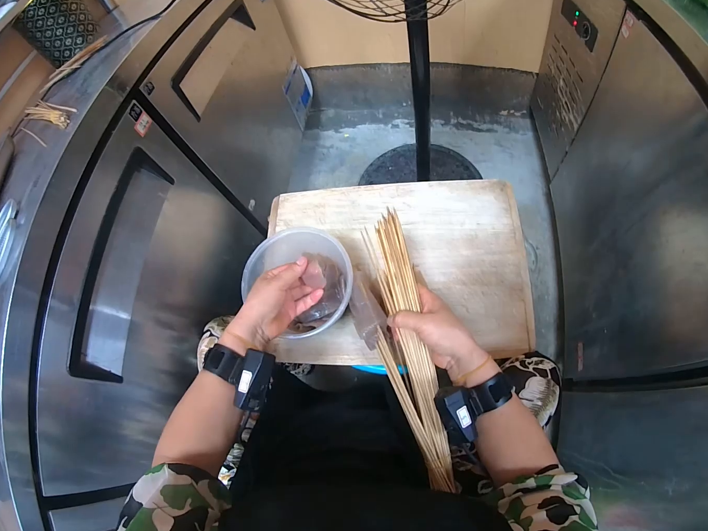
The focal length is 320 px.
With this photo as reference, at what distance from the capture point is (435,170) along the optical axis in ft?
3.231

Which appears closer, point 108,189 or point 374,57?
point 108,189

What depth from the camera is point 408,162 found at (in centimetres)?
102.7

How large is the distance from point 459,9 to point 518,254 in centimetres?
72.7

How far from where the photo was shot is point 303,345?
0.541 meters

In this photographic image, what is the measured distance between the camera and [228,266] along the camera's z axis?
25.52 inches

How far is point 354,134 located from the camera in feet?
3.841

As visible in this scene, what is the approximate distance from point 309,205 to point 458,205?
292 mm

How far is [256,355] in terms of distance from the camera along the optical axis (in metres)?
0.325

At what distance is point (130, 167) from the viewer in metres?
0.344

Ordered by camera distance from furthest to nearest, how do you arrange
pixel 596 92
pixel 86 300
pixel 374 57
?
1. pixel 374 57
2. pixel 596 92
3. pixel 86 300

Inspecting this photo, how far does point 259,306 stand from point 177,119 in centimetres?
33.5

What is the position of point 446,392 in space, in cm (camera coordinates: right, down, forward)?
(10.0, 13.9, 32.1)

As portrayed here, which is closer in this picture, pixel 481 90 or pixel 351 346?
pixel 351 346

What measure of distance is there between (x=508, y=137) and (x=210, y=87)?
107.0cm

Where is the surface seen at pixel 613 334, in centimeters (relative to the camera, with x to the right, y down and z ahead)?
(48.5, 13.5, 44.5)

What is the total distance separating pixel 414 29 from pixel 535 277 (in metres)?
0.786

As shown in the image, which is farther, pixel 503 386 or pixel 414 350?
pixel 414 350

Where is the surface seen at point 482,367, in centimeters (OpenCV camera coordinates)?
(14.6, 11.7, 33.1)

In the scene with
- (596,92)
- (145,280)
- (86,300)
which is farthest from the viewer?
(596,92)

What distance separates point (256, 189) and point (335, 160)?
0.494 m

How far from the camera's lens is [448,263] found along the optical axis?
0.544 m

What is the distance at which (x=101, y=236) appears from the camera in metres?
0.309
